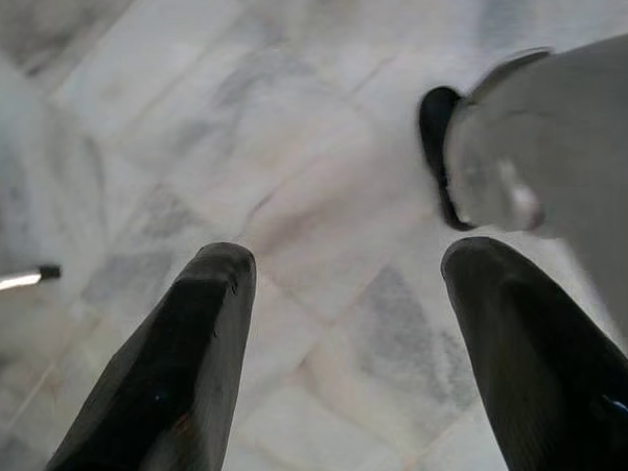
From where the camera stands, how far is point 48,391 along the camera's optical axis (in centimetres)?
84.7

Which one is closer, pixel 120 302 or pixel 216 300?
pixel 216 300

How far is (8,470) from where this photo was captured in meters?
0.916

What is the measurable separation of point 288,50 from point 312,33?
0.129ft

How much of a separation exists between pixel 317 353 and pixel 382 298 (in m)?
0.141

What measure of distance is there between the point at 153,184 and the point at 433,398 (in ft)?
1.792

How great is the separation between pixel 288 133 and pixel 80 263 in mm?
431

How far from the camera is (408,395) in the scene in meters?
0.658

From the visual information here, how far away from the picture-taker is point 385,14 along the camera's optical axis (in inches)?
21.75

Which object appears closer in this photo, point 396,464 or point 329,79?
point 329,79

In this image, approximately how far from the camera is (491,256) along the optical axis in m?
0.089

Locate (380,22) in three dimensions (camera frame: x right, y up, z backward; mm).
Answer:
(88, 279, -555)

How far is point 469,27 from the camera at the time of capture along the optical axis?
539 mm

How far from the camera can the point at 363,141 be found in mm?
592

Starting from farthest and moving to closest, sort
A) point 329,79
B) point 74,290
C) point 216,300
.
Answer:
1. point 74,290
2. point 329,79
3. point 216,300

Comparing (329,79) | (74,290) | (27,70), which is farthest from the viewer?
(74,290)

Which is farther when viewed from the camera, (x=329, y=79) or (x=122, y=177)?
(x=122, y=177)

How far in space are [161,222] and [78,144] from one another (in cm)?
18.0

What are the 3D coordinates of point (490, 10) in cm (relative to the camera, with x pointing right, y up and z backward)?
(22.3, 28.4, -53.1)

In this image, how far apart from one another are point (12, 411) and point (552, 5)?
3.847ft

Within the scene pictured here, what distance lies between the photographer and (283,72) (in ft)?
1.947

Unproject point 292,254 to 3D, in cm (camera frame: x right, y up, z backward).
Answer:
(-3.2, -2.9, -64.7)

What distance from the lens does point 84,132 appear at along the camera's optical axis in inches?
26.64
